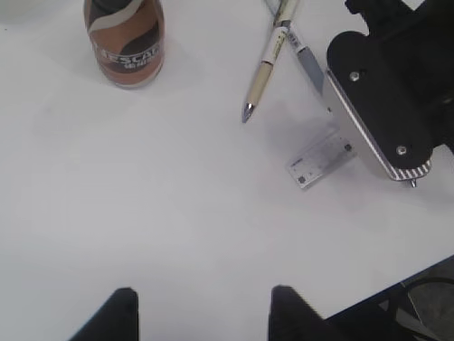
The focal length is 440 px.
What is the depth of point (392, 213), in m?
0.400
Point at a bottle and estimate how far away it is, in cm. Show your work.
Position in the image: (124, 41)
Opposite edges: (91, 44), (164, 44)
Span in pixels = 164 - 91 = 73 px
Real span ≈ 5.4 cm
Distance from the camera = focal length · real span / span in pixels = 440 · 5.4 / 73 = 32.5 cm
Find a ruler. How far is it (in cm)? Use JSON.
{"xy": [322, 158], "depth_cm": 40.0}
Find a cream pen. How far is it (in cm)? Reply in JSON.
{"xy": [268, 63], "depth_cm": 39.2}
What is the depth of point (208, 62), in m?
0.403
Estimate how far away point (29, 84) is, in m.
0.389
